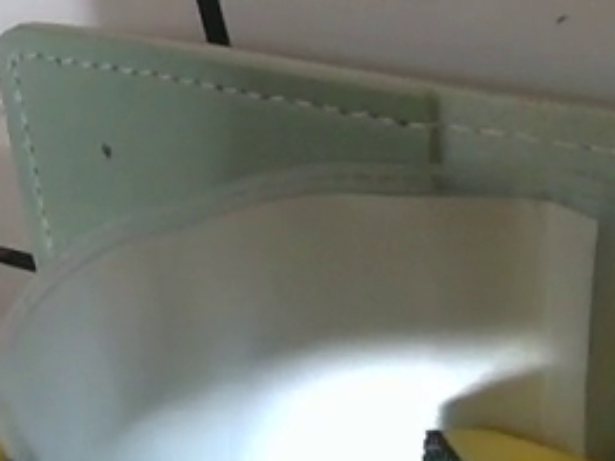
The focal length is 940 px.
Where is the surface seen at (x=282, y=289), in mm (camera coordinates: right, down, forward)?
(-3, 6, 100)

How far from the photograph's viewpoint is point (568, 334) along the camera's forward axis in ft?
0.288

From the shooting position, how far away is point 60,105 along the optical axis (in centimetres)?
11.9

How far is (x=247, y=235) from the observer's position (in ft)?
0.325

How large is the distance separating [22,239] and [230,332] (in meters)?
0.075

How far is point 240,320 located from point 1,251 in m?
0.088

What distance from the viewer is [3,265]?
177 millimetres

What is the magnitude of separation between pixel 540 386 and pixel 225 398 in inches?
1.40

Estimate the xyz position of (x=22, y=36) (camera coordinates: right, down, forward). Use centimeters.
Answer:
(-3.8, -2.5, 11.8)

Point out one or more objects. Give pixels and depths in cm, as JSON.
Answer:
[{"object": "flat grey-green bifold card holder", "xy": [235, 138], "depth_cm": 10.2}]

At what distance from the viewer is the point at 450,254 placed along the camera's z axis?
0.090m

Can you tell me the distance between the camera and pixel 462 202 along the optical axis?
88 millimetres

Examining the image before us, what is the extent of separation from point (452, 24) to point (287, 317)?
0.118ft

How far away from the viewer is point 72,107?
4.63 inches

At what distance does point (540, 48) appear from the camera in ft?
0.263
